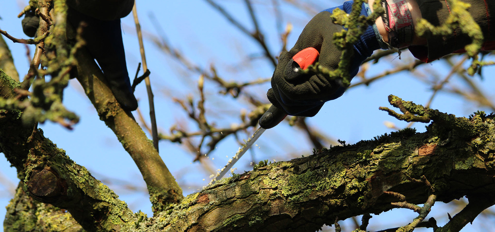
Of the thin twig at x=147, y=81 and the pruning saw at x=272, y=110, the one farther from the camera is the thin twig.
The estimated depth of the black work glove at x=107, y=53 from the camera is sixty-eight centimetres.
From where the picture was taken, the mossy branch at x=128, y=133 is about sixty-eight centimetres away.
